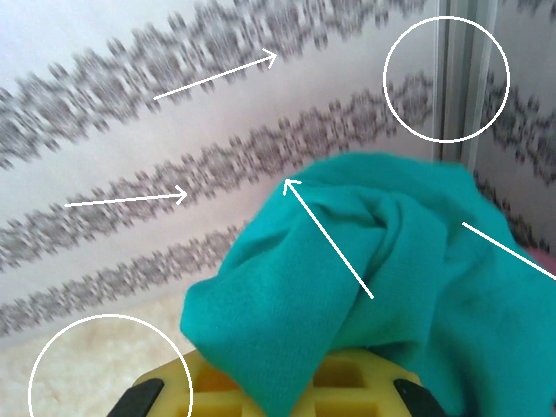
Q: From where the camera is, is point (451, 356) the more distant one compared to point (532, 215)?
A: no
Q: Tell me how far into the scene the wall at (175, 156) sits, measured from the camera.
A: Depth: 391 millimeters.
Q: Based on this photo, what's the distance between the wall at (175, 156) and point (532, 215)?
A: They're about 388 millimeters apart.
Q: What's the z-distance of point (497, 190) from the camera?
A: Roughly 398 millimeters from the viewpoint.
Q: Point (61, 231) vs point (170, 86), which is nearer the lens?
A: Should be point (170, 86).
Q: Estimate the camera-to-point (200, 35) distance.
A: Point (200, 35) sits about 307 millimeters away.
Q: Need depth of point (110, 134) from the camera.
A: Close to 359 millimeters.
